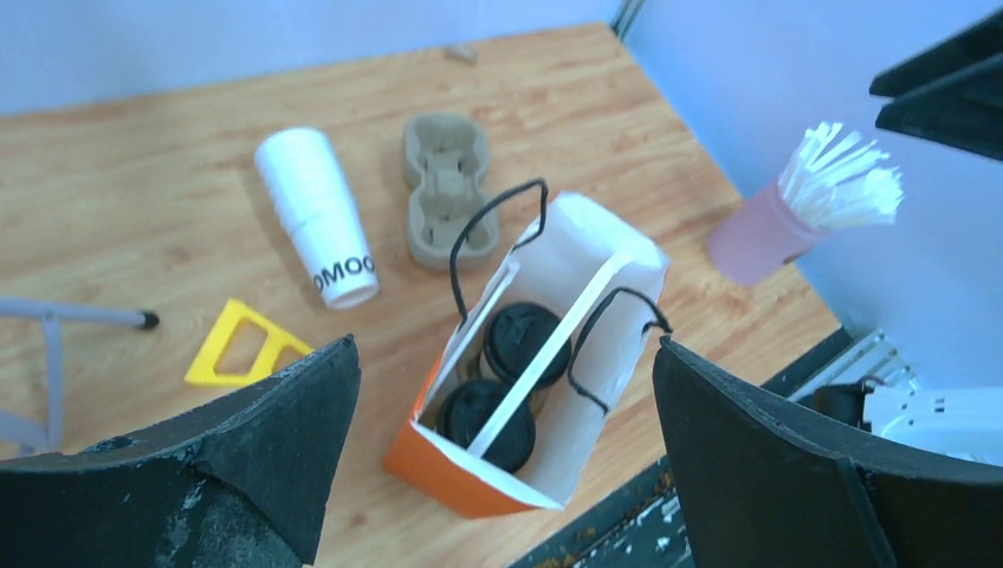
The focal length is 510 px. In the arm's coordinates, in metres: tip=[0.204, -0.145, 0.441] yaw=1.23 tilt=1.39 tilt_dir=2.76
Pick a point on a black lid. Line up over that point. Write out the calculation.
Black lid: pixel (471, 402)
Where the gripper would land: (396, 501)
Gap right in the image ≈ 0.045 m
Gap up in the image ≈ 0.067 m
Image right, in the arm's axes = (cos(yaw), sin(yaw)) = (cos(1.23), sin(1.23)) = (0.334, 0.942)
Image up, in the arm's axes = (-sin(yaw), cos(yaw)) = (-0.942, 0.334)
Move = gap right · image right + gap up · image up = 0.045 · (0.334, 0.942) + 0.067 · (-0.942, 0.334) = (-0.048, 0.065) m
Goal = tip + move = (0.204, -0.145) + (-0.048, 0.065) = (0.156, -0.080) m
Length of the move = √((-0.048)² + 0.065²) = 0.081 m
Lined up already (within 0.02 m)? 0.081 ≥ 0.02, so no
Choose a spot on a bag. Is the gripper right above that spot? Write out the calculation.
Bag: pixel (492, 444)
Where the gripper would land: (396, 501)
Gap right in the image ≈ 0.066 m
Gap up in the image ≈ 0.034 m
Image right, in the arm's axes = (cos(yaw), sin(yaw)) = (cos(1.23), sin(1.23)) = (0.334, 0.942)
Image up, in the arm's axes = (-sin(yaw), cos(yaw)) = (-0.942, 0.334)
Move = gap right · image right + gap up · image up = 0.066 · (0.334, 0.942) + 0.034 · (-0.942, 0.334) = (-0.010, 0.074) m
Goal = tip + move = (0.204, -0.145) + (-0.010, 0.074) = (0.194, -0.071) m
Length of the move = √((-0.010)² + 0.074²) = 0.075 m
Lined up (within 0.02 m)? 0.075 ≥ 0.02, so no
